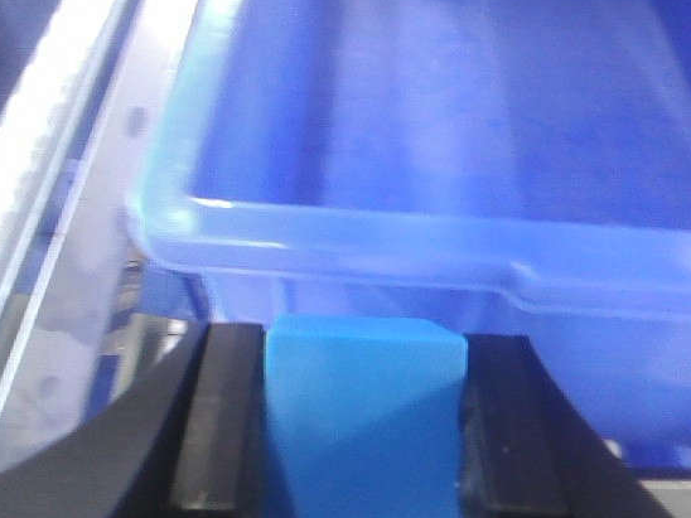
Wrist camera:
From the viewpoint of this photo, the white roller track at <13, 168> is 42.7 centimeters away.
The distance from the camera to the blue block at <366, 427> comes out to 10.2 centimeters.
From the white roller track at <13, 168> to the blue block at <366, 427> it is 40.8 centimeters.
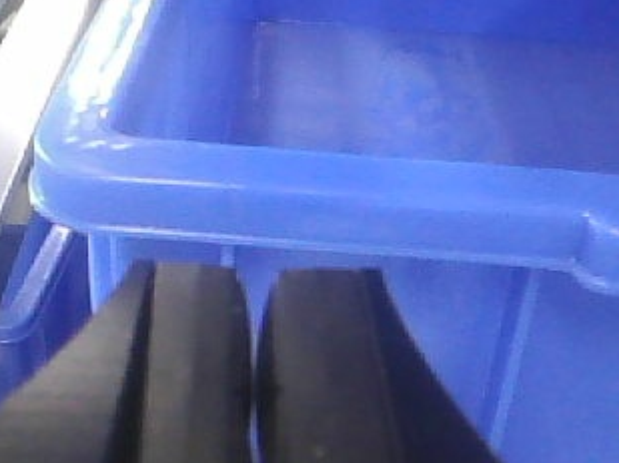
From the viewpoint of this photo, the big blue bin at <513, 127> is 56.9 centimeters away.
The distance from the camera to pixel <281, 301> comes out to 10.9 centimeters.
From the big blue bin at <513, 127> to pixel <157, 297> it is 48.1 centimeters.
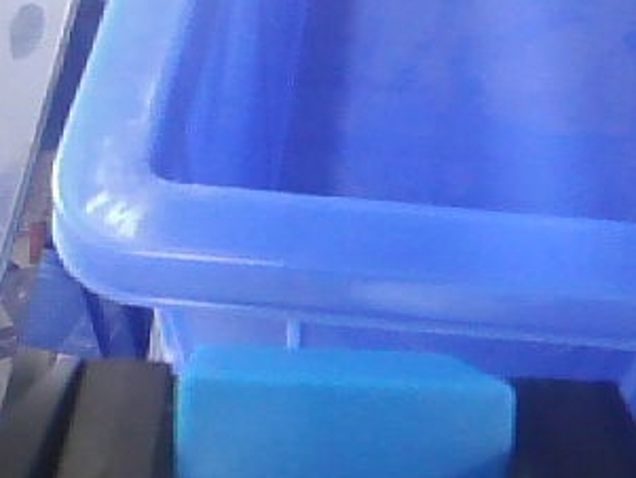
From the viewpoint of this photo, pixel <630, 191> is 40.5 centimeters away.
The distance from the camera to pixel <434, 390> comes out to 9.9 centimeters.
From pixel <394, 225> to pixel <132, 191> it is 4.6 centimeters.
